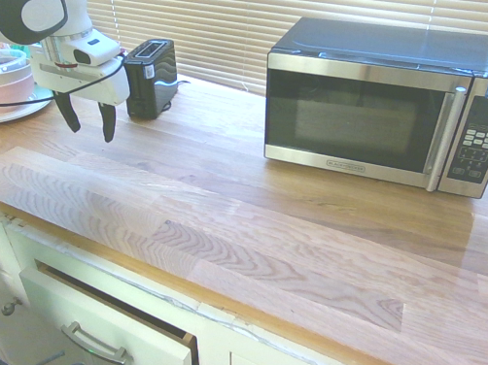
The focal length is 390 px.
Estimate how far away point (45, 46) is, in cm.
63.0
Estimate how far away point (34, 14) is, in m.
0.528
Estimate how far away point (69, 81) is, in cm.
68.7
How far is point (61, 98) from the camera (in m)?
0.733
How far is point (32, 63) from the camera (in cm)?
70.5
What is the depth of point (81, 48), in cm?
62.0
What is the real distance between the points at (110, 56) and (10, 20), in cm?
15.6
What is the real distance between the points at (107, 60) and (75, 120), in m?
0.200
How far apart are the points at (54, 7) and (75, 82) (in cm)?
16.2
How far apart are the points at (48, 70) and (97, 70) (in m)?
0.134
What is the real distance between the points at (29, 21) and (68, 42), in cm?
9.6
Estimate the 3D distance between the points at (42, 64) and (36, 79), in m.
0.041
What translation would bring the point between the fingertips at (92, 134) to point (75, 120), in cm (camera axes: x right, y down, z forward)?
-3.6, -2.7, 0.2
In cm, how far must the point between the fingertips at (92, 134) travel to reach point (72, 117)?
5.0
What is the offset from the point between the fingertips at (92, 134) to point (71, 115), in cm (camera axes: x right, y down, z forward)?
-3.8, -3.8, -1.1
